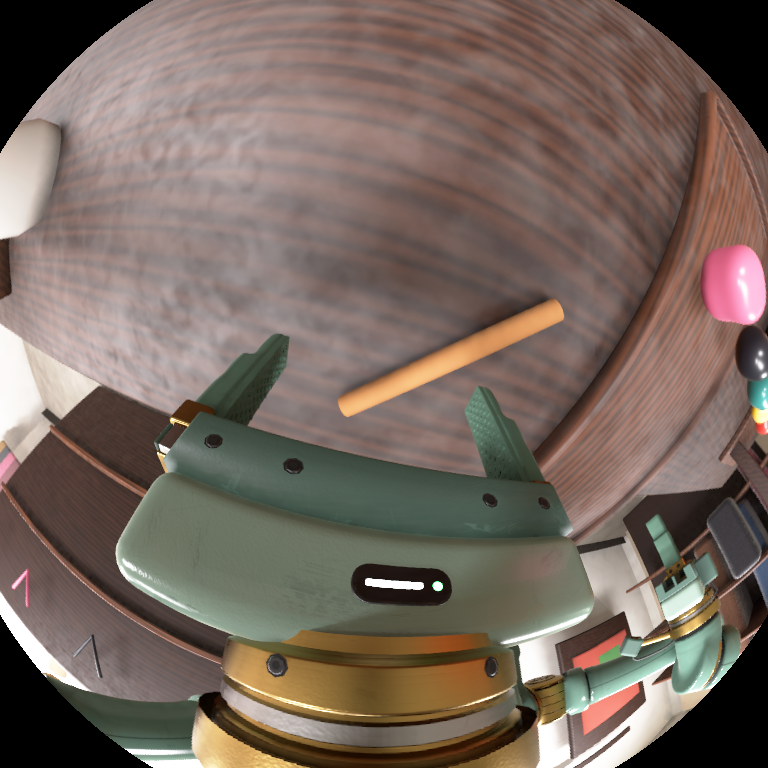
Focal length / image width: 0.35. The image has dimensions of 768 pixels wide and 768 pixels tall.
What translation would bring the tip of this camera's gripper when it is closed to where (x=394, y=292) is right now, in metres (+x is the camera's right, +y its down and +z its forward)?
(0.008, -0.063, 0.040)

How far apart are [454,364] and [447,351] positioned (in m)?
0.011

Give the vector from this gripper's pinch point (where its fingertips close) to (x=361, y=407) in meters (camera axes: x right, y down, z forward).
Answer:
(-0.018, 0.024, 0.070)

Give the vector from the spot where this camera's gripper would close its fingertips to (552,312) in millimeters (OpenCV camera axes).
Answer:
(131, -51, 23)

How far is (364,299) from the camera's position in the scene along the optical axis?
0.642 feet

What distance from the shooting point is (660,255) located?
0.148 m

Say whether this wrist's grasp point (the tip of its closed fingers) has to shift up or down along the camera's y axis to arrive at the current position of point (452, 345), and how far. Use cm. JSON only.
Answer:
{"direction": "up", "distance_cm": 2.5}

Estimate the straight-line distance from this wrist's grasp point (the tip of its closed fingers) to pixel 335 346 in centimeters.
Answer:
7.8

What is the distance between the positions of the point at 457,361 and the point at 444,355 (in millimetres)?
11

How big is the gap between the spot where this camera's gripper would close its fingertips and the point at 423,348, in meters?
0.075

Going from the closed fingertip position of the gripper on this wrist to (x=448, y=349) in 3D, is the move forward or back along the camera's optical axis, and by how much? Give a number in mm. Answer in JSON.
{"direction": "forward", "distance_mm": 49}

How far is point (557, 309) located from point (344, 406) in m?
0.191

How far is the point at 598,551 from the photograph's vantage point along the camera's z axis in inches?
92.72

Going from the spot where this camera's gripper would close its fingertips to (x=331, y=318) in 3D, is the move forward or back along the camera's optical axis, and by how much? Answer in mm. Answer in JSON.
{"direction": "forward", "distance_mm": 51}

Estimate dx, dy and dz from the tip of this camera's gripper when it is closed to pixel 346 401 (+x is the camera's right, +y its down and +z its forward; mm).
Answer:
(-31, 19, 71)

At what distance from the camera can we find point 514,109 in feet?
0.356

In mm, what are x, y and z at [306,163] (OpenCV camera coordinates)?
(-55, -156, 141)

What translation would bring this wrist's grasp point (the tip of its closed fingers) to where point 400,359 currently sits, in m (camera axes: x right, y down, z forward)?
(0.014, -0.015, 0.068)

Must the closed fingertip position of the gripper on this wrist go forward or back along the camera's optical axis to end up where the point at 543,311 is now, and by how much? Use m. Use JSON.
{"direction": "forward", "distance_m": 0.025}

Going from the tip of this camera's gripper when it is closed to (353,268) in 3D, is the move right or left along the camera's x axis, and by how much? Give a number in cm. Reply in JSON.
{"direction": "left", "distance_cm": 2.1}
